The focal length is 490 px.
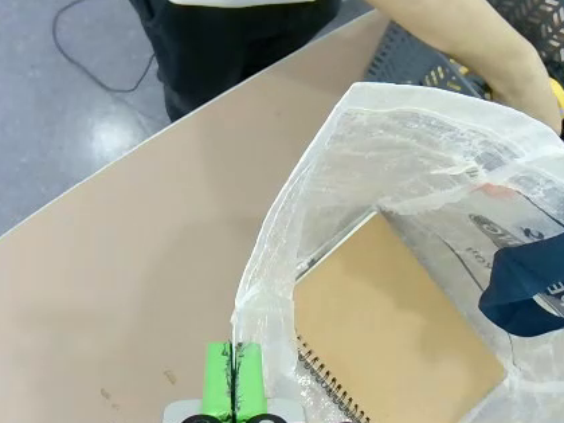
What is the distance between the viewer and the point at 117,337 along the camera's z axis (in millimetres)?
390

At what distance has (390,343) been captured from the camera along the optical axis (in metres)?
0.416

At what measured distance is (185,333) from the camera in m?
0.401

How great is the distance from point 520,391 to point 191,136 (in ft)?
1.283

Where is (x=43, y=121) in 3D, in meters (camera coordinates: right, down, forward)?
(-0.677, -0.266, 1.265)

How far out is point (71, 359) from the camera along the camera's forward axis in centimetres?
37.7

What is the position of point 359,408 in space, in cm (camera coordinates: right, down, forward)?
(6.9, 16.8, 39.1)

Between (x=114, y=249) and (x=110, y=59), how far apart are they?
1.115 metres

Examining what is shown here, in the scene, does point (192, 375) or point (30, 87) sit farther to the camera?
point (30, 87)

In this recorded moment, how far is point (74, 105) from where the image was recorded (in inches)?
50.86

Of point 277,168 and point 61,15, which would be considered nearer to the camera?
point 277,168

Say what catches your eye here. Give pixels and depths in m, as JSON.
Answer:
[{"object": "brown spiral notebook", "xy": [396, 335], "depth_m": 0.419}]

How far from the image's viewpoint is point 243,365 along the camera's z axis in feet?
0.415

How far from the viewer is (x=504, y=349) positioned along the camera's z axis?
1.387 feet

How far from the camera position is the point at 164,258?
0.413m

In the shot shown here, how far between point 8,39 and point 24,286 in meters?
1.268

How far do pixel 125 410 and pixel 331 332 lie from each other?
7.47 inches

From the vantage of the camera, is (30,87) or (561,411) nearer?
(561,411)
